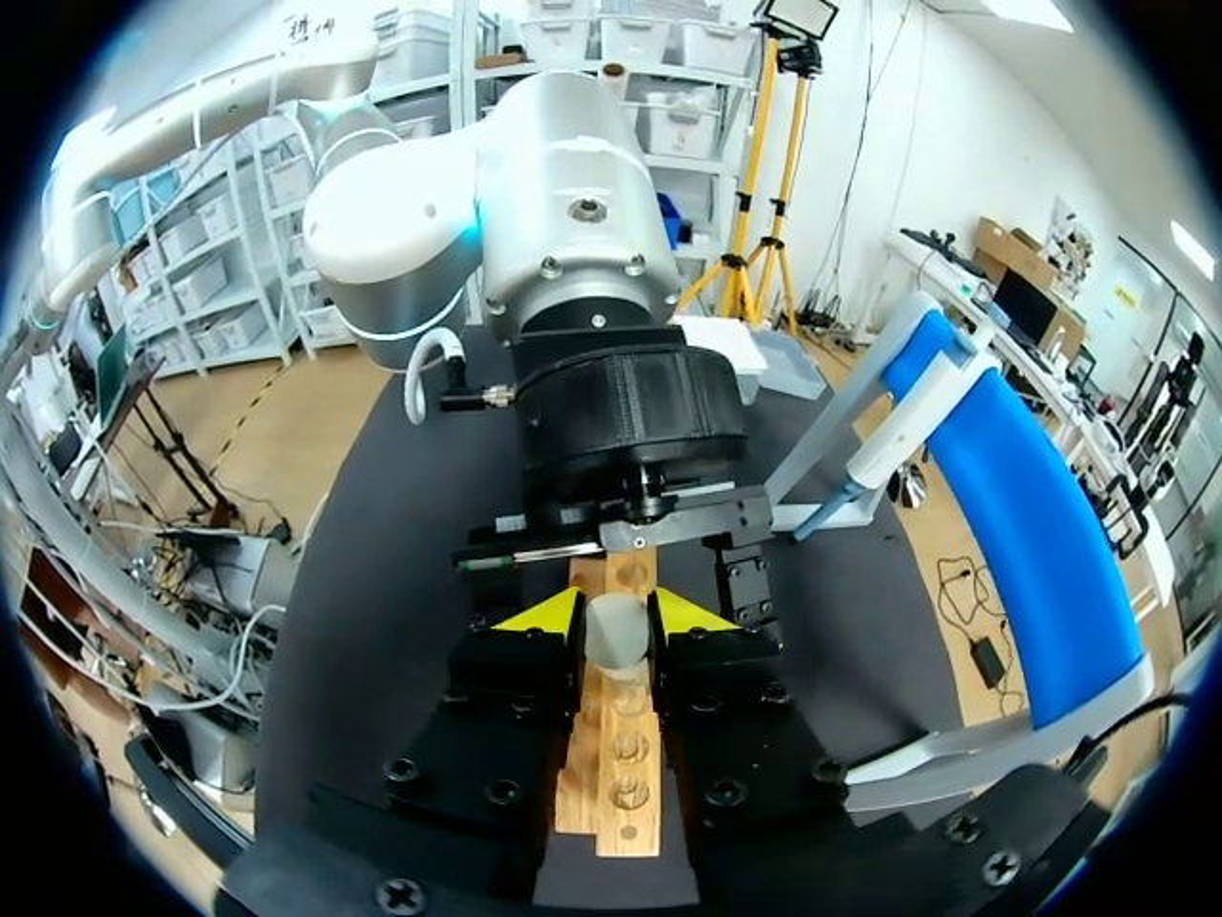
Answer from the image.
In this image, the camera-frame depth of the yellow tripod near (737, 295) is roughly 172.3cm.
